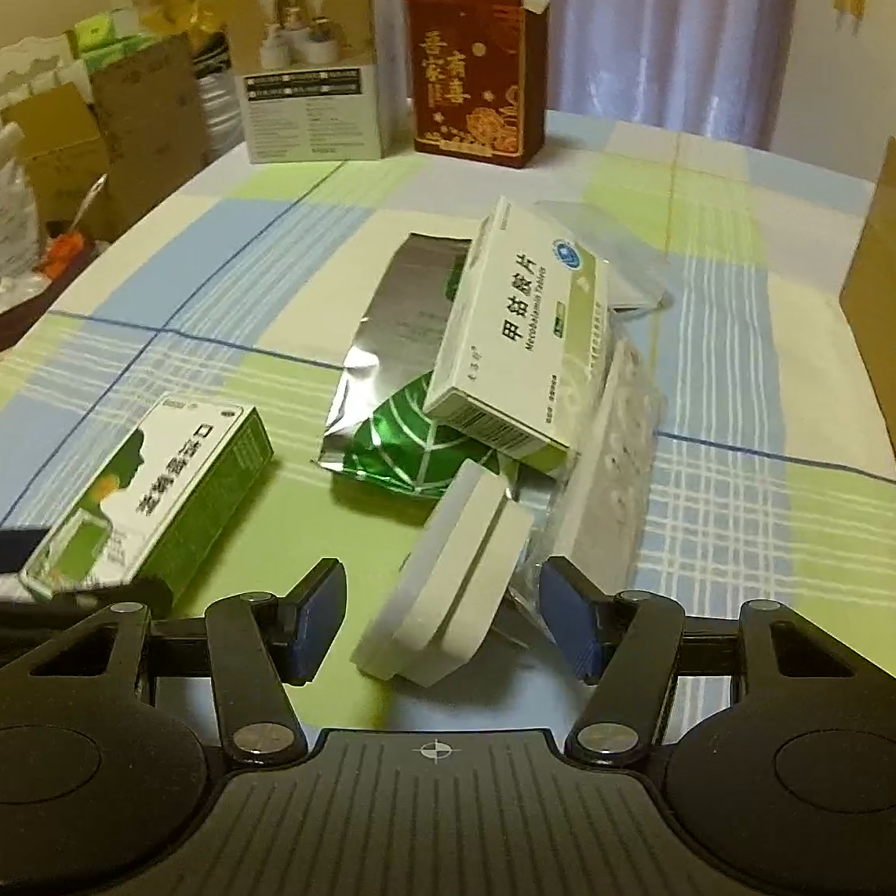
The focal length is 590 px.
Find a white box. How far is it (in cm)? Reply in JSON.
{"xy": [516, 376], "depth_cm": 23.1}
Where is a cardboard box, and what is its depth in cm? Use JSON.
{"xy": [316, 35], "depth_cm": 40.3}
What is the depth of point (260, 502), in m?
0.25
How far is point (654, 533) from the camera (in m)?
0.23
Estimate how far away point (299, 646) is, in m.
0.10
